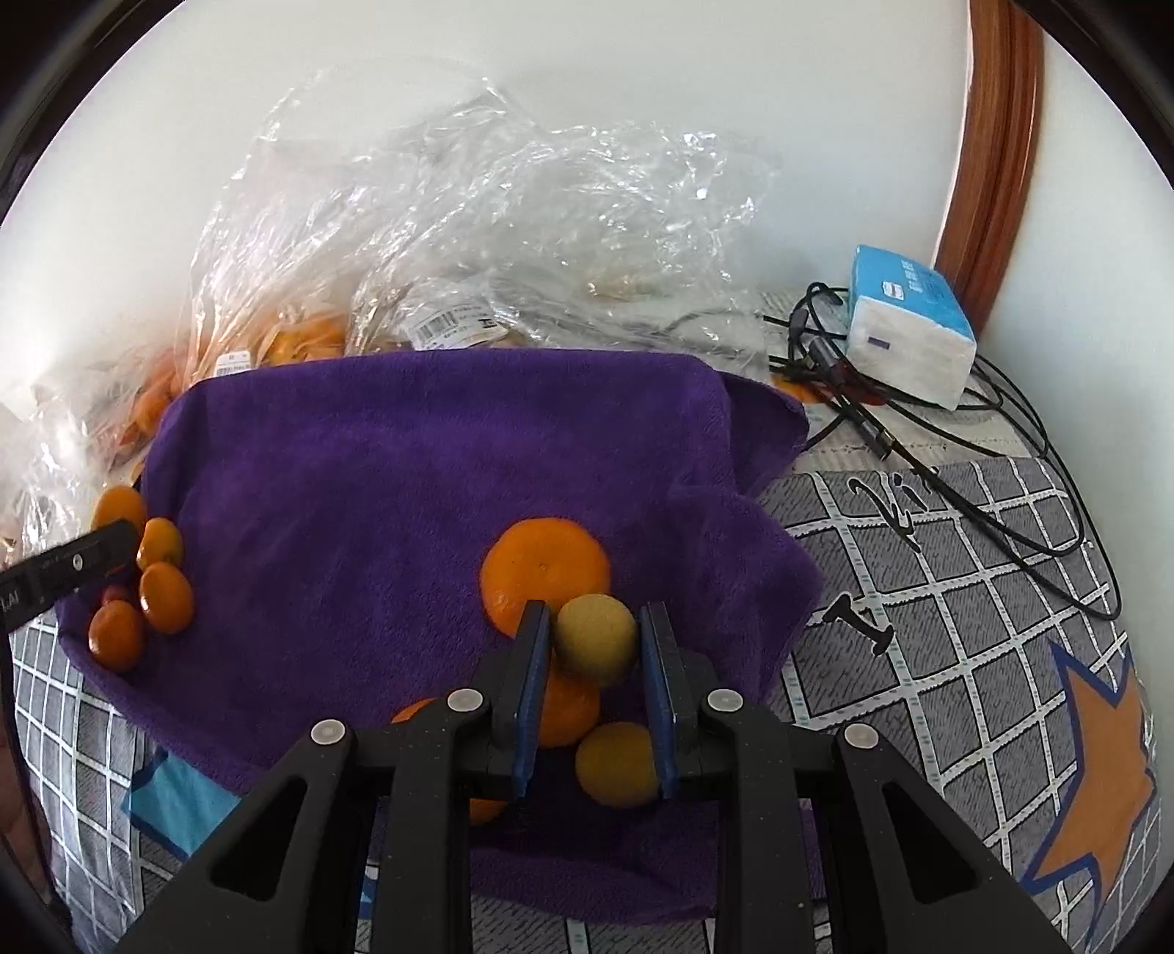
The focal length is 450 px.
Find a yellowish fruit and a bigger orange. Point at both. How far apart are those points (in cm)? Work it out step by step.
Yellowish fruit: pixel (593, 627), depth ≈ 10.5 cm
Bigger orange: pixel (544, 558), depth ≈ 13.3 cm
Offset across the image ≈ 2.0 cm
Depth offset = 13.3 - 10.5 = 2.8 cm
Total distance = √(offset across the image² + depth offset²) = √(2.0² + 2.8²) = 3.4 cm
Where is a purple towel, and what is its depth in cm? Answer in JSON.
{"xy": [340, 501], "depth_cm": 19.1}
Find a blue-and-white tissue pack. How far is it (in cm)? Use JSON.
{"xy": [910, 336], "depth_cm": 21.6}
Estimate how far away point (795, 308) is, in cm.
30.4
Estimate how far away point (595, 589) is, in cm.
13.4
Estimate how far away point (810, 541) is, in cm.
17.2
